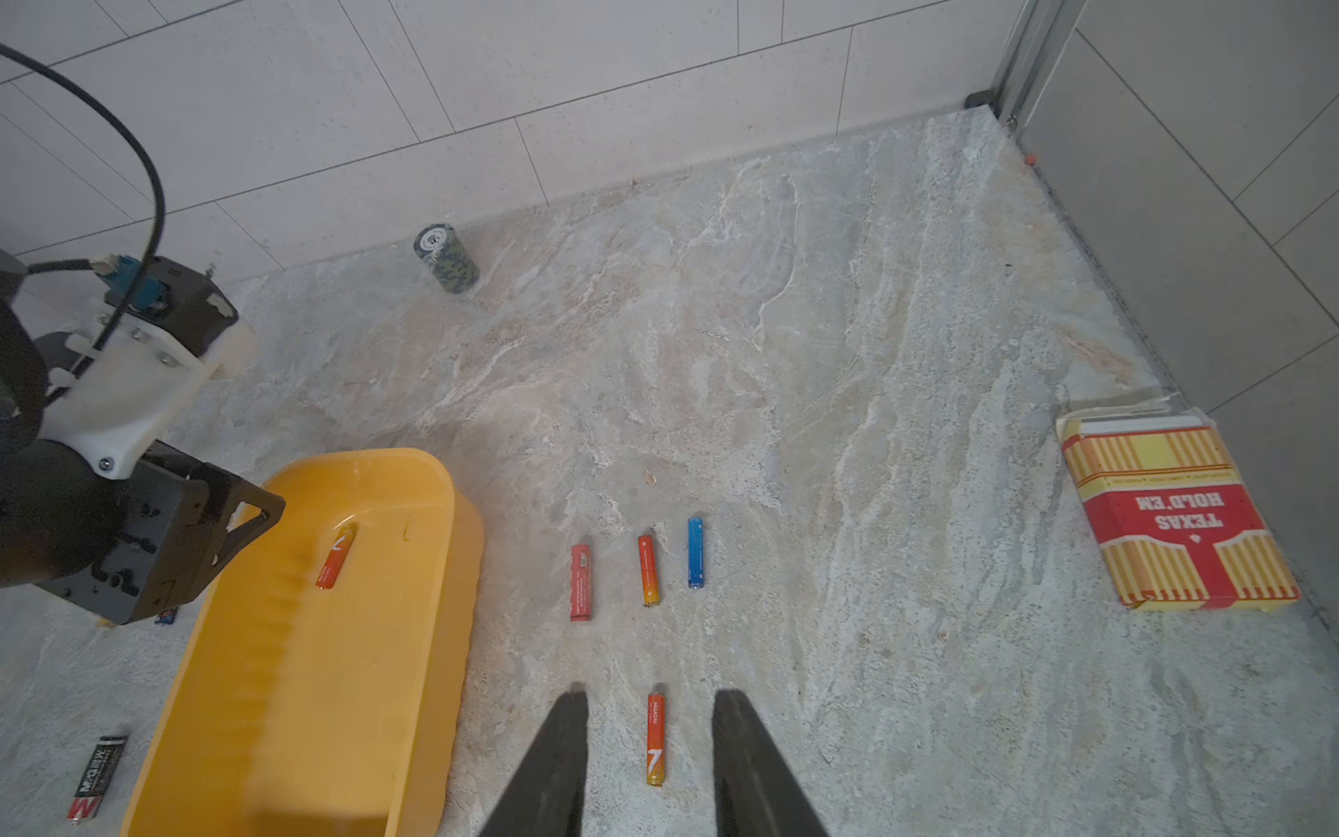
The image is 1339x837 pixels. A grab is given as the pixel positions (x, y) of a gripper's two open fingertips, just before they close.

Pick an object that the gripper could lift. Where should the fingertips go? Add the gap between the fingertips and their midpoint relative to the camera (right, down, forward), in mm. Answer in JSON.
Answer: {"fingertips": [[561, 587], [607, 582]], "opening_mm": 34, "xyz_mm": [-45, 92, 327]}

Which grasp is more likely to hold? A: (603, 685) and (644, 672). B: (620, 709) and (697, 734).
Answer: B

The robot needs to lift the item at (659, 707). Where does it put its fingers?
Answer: [[614, 719], [702, 732]]

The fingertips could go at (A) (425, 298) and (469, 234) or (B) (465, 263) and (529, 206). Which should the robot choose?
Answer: A

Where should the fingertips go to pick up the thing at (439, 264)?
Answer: [[425, 281], [476, 245]]

